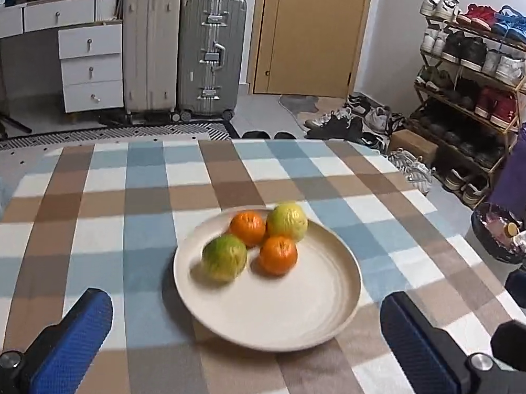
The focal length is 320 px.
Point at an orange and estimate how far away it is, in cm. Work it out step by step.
Pixel: (278, 253)
Edge pixels: (258, 255), (297, 255)
Size in pixels = 297 − 258 = 39 px
Real size ≈ 4.1 cm
Distance from the camera = focal length × real size ÷ size in pixels = 320 × 4.1 ÷ 39 = 33.6 cm
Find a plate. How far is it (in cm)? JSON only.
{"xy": [290, 313], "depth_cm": 30.8}
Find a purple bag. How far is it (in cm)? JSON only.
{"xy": [520, 171], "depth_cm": 103.1}
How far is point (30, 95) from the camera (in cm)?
177.6
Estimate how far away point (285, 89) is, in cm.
242.2
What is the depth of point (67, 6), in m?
1.228
